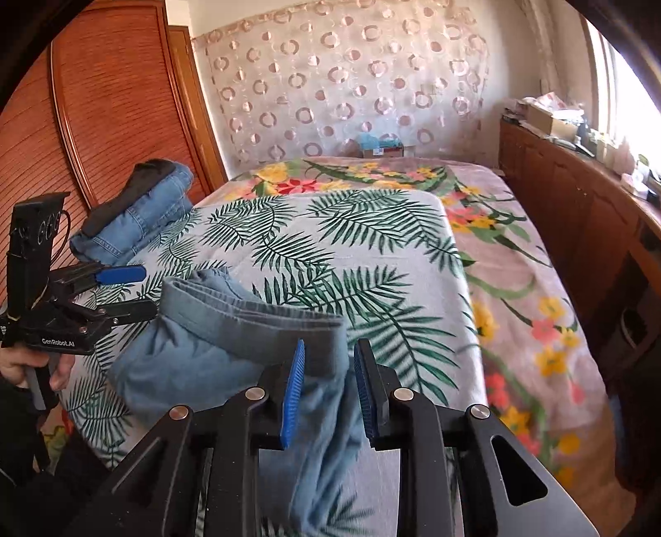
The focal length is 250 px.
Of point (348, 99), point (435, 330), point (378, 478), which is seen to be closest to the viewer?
point (378, 478)

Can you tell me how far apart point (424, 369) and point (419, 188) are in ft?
3.216

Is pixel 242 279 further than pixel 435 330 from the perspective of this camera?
Yes

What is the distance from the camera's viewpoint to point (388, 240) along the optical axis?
0.293 metres

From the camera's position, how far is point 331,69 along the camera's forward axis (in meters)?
1.415

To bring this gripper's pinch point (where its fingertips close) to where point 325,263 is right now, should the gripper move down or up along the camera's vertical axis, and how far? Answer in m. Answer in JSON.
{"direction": "up", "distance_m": 0.059}

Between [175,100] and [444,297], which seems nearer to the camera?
[444,297]

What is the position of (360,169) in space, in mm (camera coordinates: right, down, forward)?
(163, -584, 1204)

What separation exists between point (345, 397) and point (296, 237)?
0.228 meters

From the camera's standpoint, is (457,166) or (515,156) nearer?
(457,166)

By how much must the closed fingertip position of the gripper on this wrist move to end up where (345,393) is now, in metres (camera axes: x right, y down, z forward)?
(0.010, 0.033, 0.022)

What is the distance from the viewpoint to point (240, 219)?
402 millimetres

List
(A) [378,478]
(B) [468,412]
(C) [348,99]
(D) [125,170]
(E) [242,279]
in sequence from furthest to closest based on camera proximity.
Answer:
1. (C) [348,99]
2. (D) [125,170]
3. (E) [242,279]
4. (A) [378,478]
5. (B) [468,412]

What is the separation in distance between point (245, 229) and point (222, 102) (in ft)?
7.088

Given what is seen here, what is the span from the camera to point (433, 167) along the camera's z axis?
113.8 centimetres

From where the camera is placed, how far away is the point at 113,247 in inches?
12.65

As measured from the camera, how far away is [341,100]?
1590 millimetres

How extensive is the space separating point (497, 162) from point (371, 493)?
227.4 cm

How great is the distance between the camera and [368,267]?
26.2 centimetres

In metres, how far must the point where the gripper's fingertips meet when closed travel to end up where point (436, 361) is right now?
0.092

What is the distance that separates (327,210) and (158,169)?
0.356 meters

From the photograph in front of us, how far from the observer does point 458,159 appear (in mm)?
1654

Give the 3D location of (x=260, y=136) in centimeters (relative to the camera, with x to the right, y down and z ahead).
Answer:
(-59.4, -127.8, 189.8)

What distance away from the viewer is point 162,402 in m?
0.140

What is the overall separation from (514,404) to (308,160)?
1418mm

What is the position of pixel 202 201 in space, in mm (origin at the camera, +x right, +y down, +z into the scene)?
(-662, -434, 1180)

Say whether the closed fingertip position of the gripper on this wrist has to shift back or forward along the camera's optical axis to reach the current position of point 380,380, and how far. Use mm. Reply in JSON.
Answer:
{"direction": "back", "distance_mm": 45}
